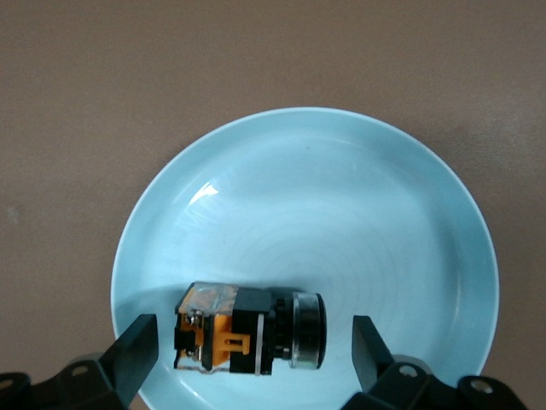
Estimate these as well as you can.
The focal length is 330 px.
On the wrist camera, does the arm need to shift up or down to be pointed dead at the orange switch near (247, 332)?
up
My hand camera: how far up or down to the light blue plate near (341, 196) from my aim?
up: 6.8 cm
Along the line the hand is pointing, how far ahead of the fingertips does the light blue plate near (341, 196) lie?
0.8 cm
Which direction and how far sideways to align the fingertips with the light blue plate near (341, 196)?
right: 4.3 cm
